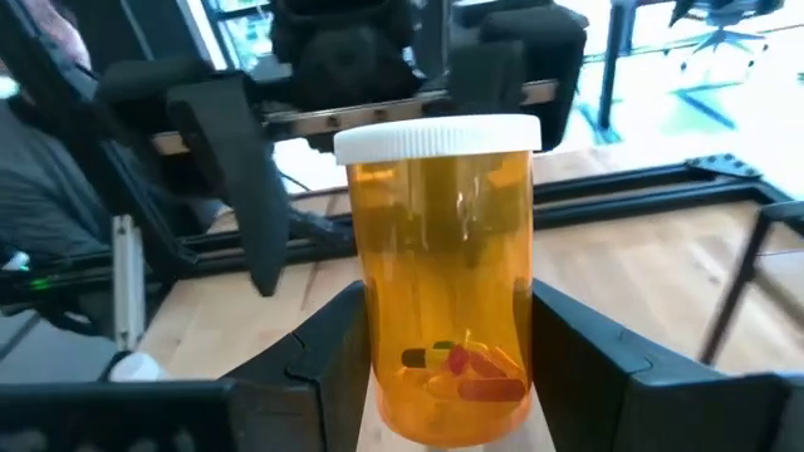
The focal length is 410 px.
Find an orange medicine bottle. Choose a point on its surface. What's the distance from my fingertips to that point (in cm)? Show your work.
Where the fingertips would meet: at (449, 295), depth: about 10.9 cm
Orange medicine bottle: at (442, 276), depth: about 8.4 cm
Ahead = object depth - fingertip depth = 8.4 - 10.9 = -2.5 cm
Right of the fingertips: about -0.4 cm
Down from the fingertips: about -0.8 cm
Distance = sqrt(ahead^2 + right^2 + down^2) = sqrt((-2.5)^2 + (-0.4)^2 + (-0.8)^2) = 2.7 cm
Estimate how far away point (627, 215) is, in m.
0.493
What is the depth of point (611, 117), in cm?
258.2
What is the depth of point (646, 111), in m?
2.595
